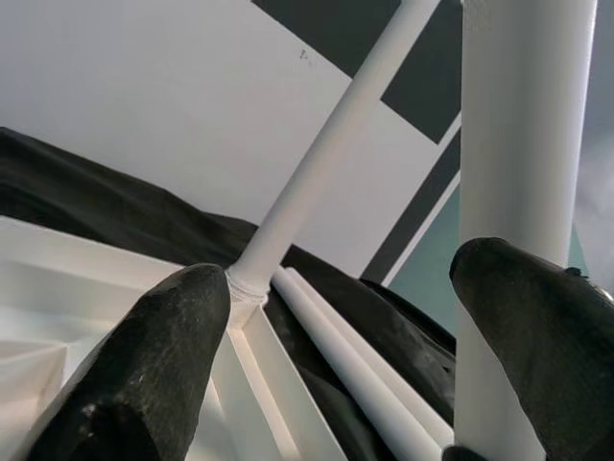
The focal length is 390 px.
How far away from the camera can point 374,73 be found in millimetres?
331

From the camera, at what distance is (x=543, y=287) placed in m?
0.074

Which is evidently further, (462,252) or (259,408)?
(259,408)

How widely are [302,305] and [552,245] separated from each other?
317mm

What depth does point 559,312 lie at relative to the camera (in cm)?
6.8

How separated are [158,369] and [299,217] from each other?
283 mm

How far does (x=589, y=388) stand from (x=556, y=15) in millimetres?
125

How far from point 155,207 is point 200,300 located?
0.539 m

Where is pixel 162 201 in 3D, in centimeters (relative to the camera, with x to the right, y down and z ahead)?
(-23.5, -5.2, 60.9)

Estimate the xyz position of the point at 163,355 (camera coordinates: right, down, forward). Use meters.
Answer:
(-0.025, 0.020, 0.064)

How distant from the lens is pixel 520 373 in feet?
0.255

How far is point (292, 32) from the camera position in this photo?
662mm

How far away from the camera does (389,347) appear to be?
1.525 feet

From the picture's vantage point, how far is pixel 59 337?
0.221 m

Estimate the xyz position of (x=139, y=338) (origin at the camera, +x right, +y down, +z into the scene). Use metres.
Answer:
(-0.028, 0.017, 0.063)

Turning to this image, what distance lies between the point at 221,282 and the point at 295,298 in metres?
0.339

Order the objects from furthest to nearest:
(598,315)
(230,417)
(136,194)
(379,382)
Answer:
1. (136,194)
2. (379,382)
3. (230,417)
4. (598,315)

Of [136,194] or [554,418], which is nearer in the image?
[554,418]

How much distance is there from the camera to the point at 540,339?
72 mm

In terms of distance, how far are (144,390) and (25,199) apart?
42.7 cm

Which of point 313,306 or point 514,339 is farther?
point 313,306

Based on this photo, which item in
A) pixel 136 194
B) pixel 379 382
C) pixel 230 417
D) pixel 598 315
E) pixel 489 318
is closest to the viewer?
pixel 598 315

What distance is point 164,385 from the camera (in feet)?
0.207
